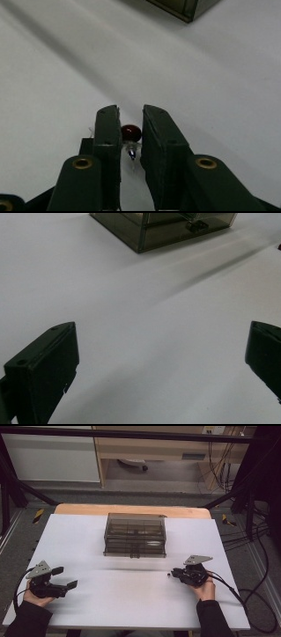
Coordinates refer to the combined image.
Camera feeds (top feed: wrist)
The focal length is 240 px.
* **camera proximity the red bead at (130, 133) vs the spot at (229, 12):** The red bead at (130, 133).
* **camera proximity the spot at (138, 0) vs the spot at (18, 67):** The spot at (18, 67).
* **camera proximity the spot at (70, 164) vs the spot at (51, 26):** The spot at (70, 164).
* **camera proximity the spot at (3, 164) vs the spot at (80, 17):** The spot at (3, 164).
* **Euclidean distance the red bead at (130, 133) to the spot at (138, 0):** 0.131 metres.
